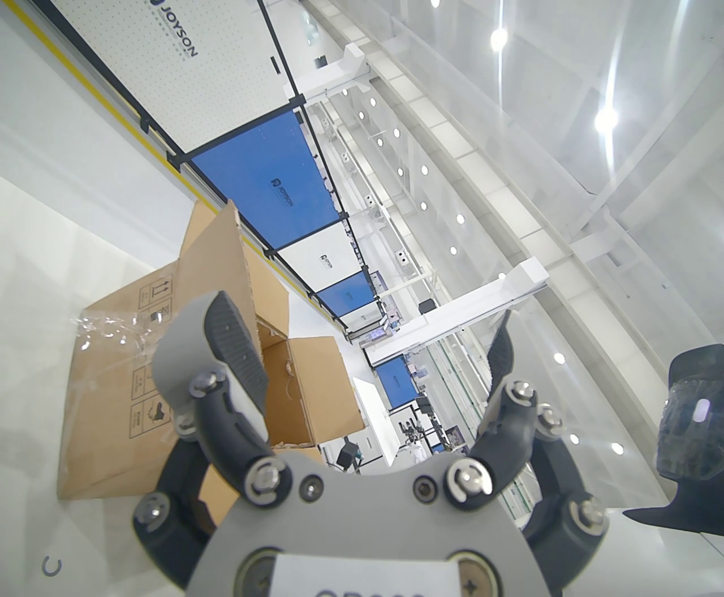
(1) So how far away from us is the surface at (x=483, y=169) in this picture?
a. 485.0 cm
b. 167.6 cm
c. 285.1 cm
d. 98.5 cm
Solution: a
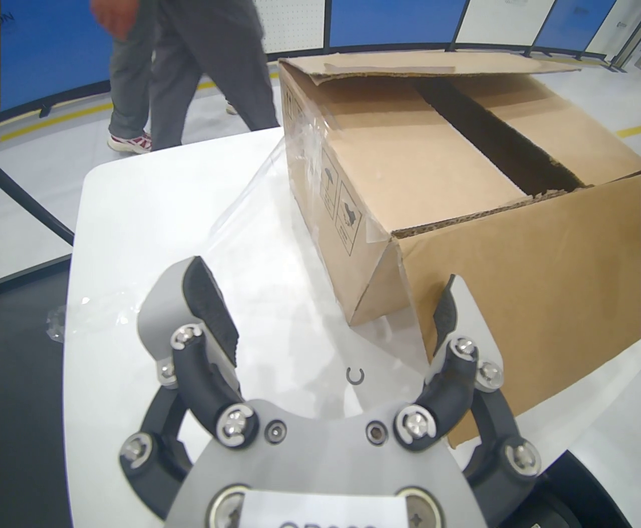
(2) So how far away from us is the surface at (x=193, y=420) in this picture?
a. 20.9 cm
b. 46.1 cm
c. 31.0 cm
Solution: a
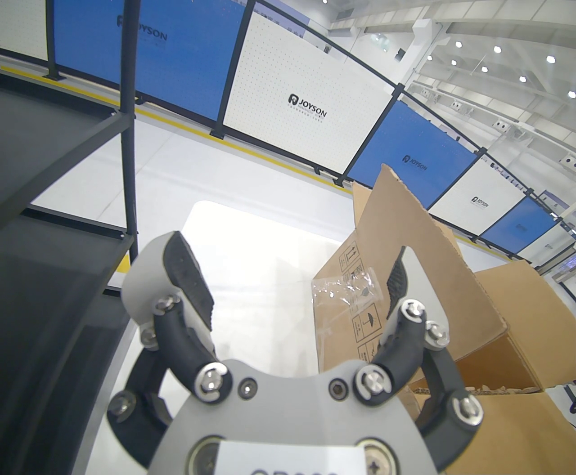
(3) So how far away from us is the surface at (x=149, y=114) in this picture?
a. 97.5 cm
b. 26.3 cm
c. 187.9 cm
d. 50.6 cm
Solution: c
